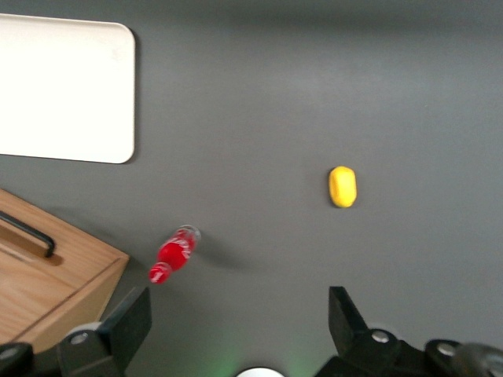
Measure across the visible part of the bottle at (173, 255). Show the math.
Physical size ≈ 5.3 cm
Edges: (163, 244), (183, 265)
Apparent size = √((183 − 163)² + (265 − 244)²) = 29 px
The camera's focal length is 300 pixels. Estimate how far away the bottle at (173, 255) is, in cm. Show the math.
Distance from the camera = focal length × physical size ÷ apparent size = 300 × 5.3 ÷ 29 = 54.8 cm
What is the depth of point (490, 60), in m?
0.572
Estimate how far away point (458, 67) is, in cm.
57.5
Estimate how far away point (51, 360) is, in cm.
9.5
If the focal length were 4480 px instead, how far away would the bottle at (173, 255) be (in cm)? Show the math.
Distance from the camera = focal length × physical size ÷ apparent size = 4480 × 5.3 ÷ 29 = 818.8 cm
